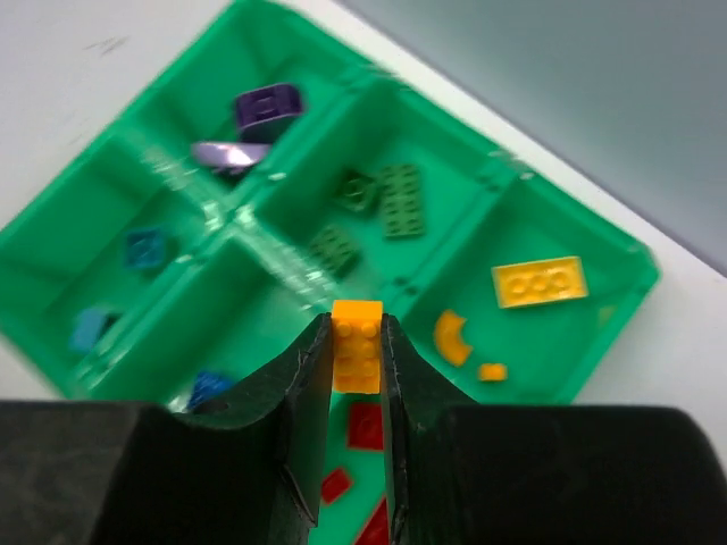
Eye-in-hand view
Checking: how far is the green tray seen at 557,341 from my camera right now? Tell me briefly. The camera sees the green tray seen at 557,341 at a depth of 34.4 centimetres.
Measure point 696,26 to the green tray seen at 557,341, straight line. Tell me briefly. From point 696,26 to the green tray seen at 557,341 it is 21.6 centimetres.
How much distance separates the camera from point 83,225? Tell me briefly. The distance from the camera to point 83,225 is 34.5 centimetres.
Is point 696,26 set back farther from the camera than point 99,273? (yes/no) no
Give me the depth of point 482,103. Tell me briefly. The depth of point 482,103 is 40.0 centimetres.
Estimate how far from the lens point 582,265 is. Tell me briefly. The depth of point 582,265 is 35.7 centimetres.
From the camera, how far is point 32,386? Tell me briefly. Point 32,386 lies at roughly 35.6 centimetres from the camera.
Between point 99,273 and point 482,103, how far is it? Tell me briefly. distance from point 482,103 to point 99,273 is roughly 36.4 centimetres
